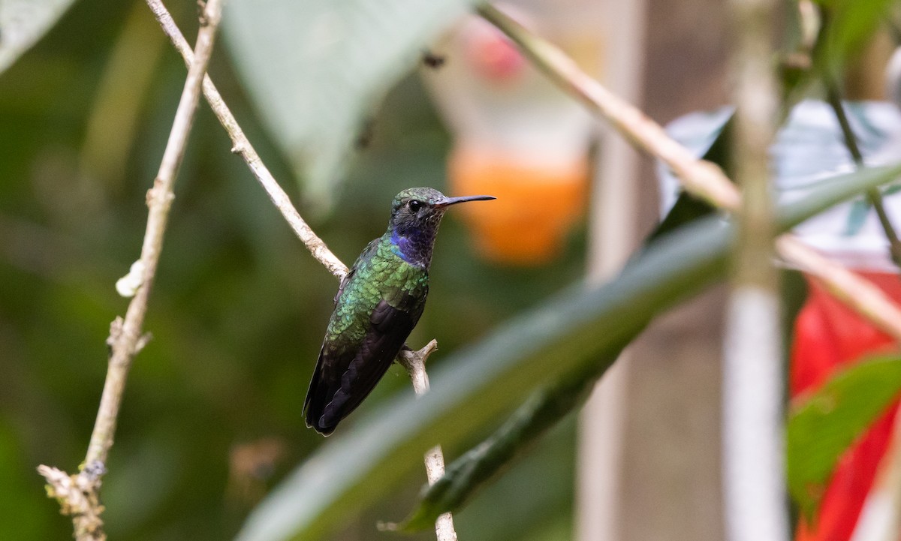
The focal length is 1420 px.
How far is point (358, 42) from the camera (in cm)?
23.0
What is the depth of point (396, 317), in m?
0.417
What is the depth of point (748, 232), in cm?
22.8
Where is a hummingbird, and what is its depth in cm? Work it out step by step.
Position in the image: (375, 307)
Edges: (316, 429), (435, 190)
Span in the image = sqrt((435 - 316)^2 + (429 - 190)^2) = 267 px
Physical span: about 8.0 cm
Distance = focal length * physical span / span in the image = 1420 * 8.0 / 267 = 42.5 cm
